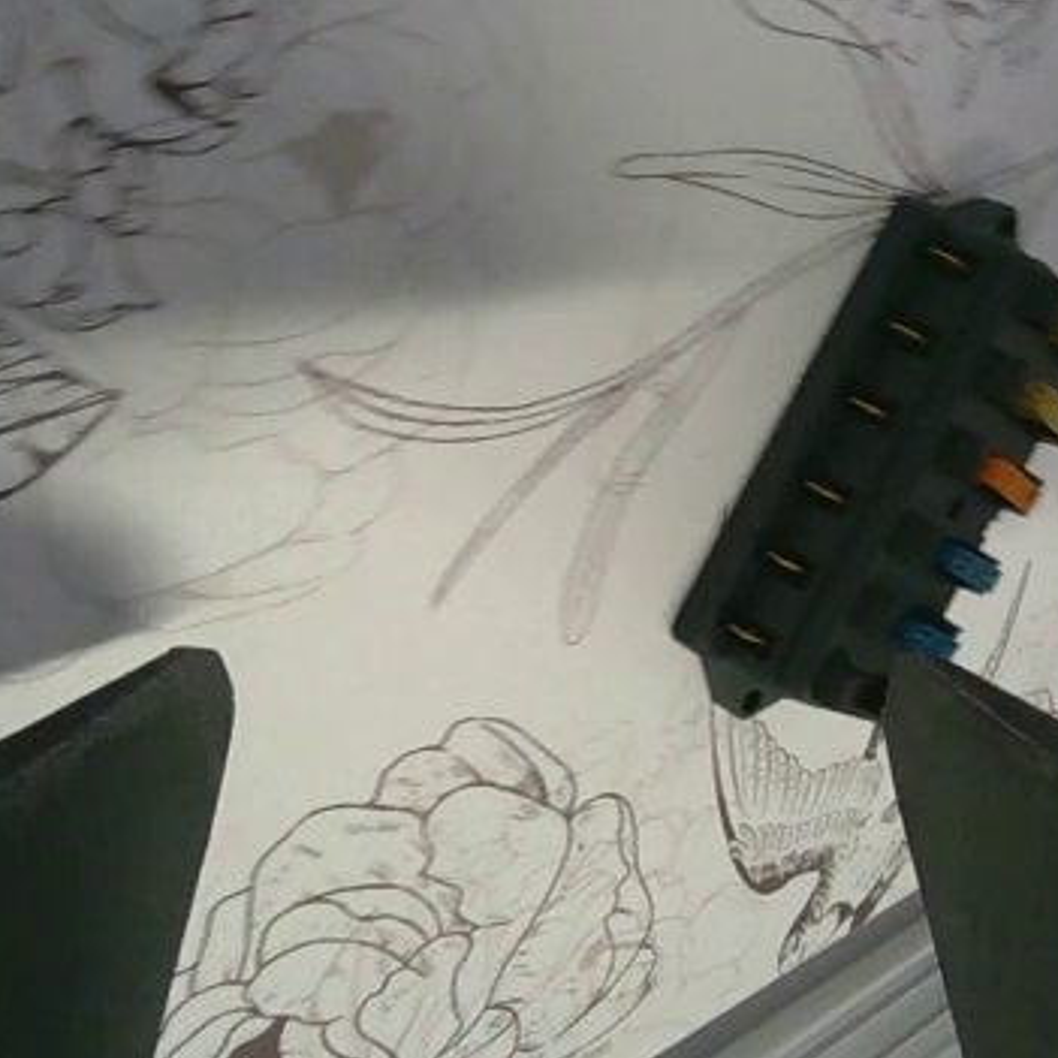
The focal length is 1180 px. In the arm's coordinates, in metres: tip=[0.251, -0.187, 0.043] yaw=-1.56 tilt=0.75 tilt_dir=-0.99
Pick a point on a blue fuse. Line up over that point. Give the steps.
Blue fuse: at (966, 565)
Where the gripper would land: (368, 554)
Gap right in the picture ≈ 0.105 m
Gap up in the picture ≈ -0.023 m
Picture right, in the arm's axes = (cos(yaw), sin(yaw)) = (cos(-1.56), sin(-1.56)) = (0.011, -1.000)
Picture up, in the arm's axes = (-sin(yaw), cos(yaw)) = (1.000, 0.011)
Move = gap right · picture right + gap up · picture up = 0.105 · (0.011, -1.000) + (-0.023) · (1.000, 0.011) = (-0.022, -0.105) m
Goal = tip + move = (0.251, -0.187) + (-0.022, -0.105) = (0.229, -0.292) m
Distance to move = √((-0.022)² + (-0.105)²) = 0.107 m
Lined up before moving (within 0.02 m)? 0.107 ≥ 0.02, so no
